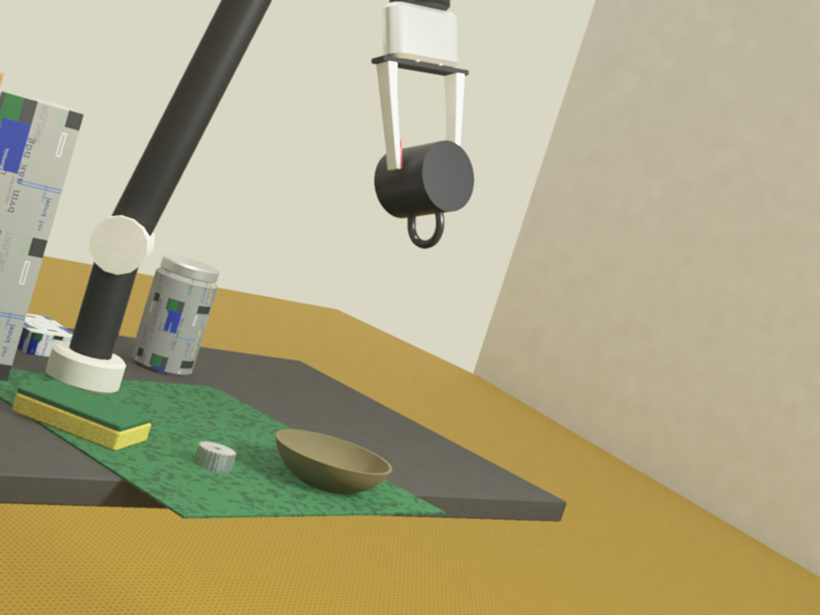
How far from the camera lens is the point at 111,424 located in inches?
50.76

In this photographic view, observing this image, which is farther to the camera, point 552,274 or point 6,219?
point 552,274

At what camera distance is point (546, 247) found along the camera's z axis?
678.0 centimetres

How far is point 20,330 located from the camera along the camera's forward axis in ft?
4.62

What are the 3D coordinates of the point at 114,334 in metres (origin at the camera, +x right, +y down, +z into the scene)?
(-0.322, 0.029, 1.493)

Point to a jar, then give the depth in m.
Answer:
(175,316), 1.670 m

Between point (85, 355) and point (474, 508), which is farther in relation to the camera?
point (474, 508)

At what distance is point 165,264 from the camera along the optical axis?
1677 mm

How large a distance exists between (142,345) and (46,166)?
36.1 centimetres

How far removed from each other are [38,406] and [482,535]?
9.338 feet

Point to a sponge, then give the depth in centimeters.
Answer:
(82,414), 129.6 centimeters

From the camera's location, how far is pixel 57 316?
518.9cm

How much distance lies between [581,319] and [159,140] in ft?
16.66

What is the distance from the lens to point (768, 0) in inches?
228.02

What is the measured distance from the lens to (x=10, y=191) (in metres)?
1.36

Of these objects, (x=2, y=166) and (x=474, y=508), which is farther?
(x=474, y=508)

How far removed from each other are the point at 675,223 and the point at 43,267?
282.7 cm

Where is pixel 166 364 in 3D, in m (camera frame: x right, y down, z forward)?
(-0.299, 0.070, 1.678)

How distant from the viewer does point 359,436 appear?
66.79 inches
